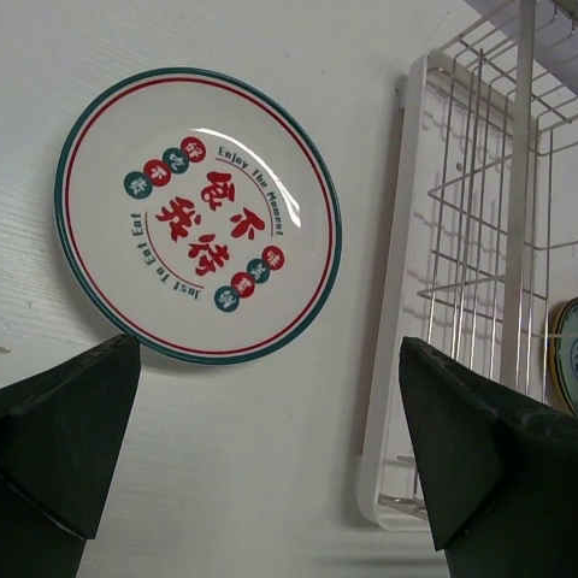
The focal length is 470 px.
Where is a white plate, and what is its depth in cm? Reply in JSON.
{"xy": [198, 204], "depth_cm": 32.6}
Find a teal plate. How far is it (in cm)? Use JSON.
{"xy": [570, 352], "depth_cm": 53.4}
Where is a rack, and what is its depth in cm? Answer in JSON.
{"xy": [518, 222], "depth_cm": 30.2}
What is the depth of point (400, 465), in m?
0.39
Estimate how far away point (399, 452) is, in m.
0.39
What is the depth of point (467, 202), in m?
0.45
